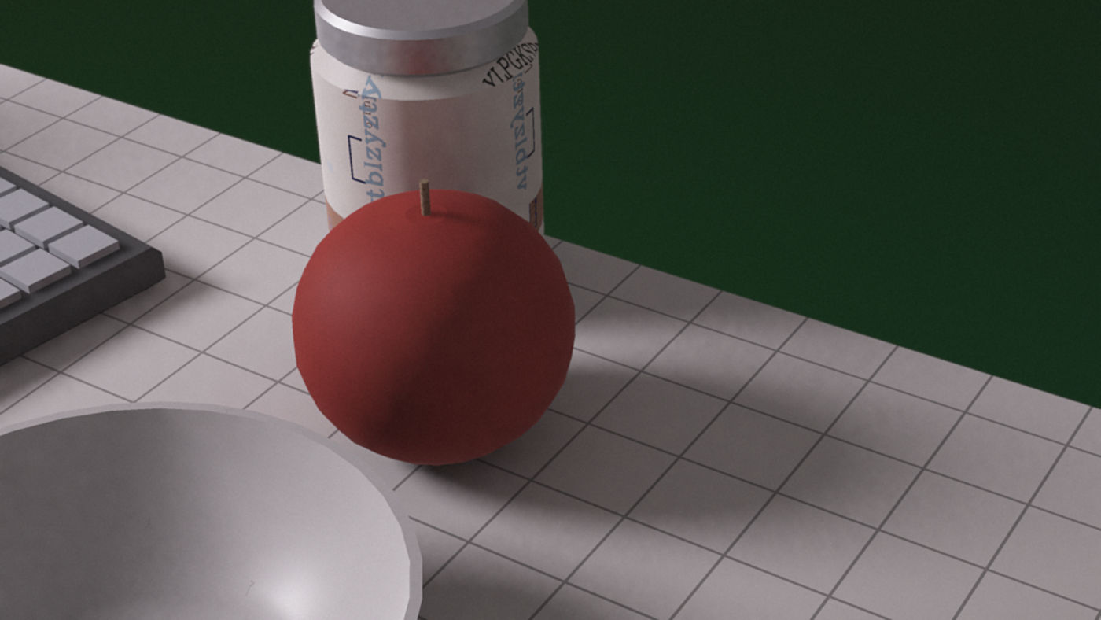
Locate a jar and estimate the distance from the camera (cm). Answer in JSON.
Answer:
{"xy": [428, 101], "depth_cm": 53.7}

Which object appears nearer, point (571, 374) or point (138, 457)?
point (138, 457)

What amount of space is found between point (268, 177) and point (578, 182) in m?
1.903

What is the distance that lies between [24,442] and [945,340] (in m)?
1.849

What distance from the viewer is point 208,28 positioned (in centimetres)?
301.2

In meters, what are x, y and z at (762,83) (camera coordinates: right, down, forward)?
(0.325, -0.348, 2.799)

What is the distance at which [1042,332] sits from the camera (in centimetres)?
222.4

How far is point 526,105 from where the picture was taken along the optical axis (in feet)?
1.834

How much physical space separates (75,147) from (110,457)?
0.239m

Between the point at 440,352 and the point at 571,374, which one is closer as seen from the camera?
the point at 440,352

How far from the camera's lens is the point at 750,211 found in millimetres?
2480

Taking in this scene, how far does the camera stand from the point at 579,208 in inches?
98.29

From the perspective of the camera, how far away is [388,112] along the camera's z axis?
54.0 cm

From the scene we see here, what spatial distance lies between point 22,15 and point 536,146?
8.819 ft

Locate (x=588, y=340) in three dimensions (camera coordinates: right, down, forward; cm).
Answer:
(1.2, 0.9, 57.2)

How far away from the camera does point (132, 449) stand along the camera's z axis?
478 mm

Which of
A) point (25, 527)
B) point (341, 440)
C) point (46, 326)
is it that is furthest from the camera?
point (46, 326)

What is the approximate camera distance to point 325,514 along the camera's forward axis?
0.461 metres
